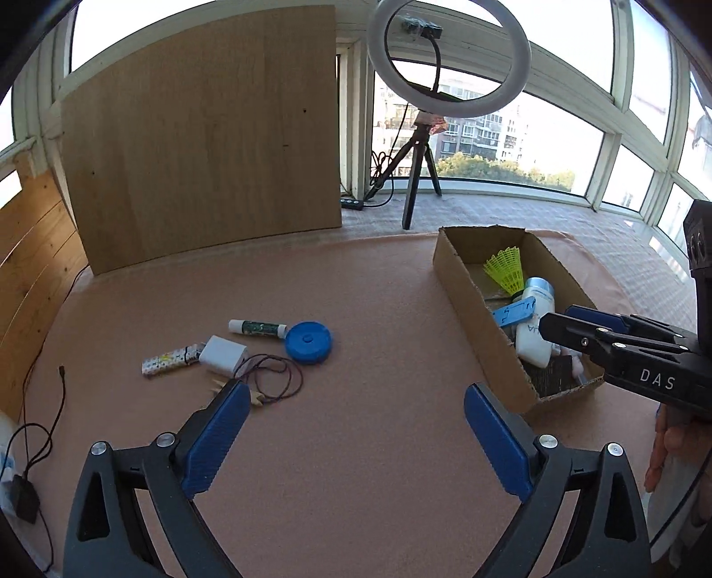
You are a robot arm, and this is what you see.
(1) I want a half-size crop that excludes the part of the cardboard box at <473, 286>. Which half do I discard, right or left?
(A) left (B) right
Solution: B
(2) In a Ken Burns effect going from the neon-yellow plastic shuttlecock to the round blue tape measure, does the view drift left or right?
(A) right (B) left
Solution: B
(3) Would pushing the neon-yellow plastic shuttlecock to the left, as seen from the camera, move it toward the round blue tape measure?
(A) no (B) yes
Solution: B
